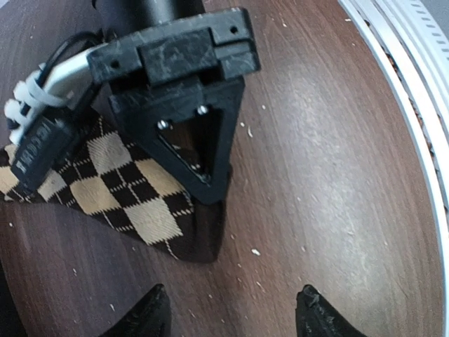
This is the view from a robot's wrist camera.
Question: The fabric at (111, 182) sits on which side of the fingers, left or right?
Answer: left

Question: Determine the axial distance between the fingertips and the fabric at (111, 182). I need it in centimeters.
Answer: around 9.3 centimetres

Question: Give the vertical distance between the gripper's pointing direction and the fabric at (111, 182) in the hand-mounted camera view. I need it in centimeters.
Answer: up 1.0 centimetres

